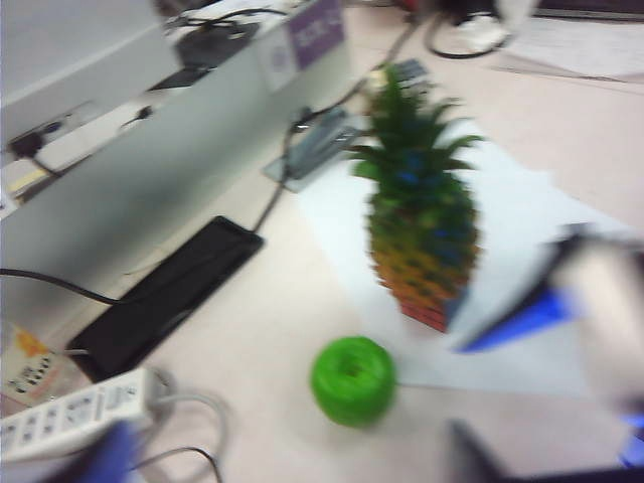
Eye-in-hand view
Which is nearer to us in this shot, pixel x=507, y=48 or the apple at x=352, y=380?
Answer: apple at x=352, y=380
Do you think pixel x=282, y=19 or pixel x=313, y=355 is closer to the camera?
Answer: pixel x=313, y=355
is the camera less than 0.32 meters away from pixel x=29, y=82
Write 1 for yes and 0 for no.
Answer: 0
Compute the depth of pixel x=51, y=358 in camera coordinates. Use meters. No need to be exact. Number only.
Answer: 0.51
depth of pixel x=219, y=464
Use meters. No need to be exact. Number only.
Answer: 0.44
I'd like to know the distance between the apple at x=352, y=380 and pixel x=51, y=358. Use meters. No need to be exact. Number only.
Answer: 0.35
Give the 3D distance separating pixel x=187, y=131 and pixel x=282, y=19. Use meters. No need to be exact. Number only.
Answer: 0.22
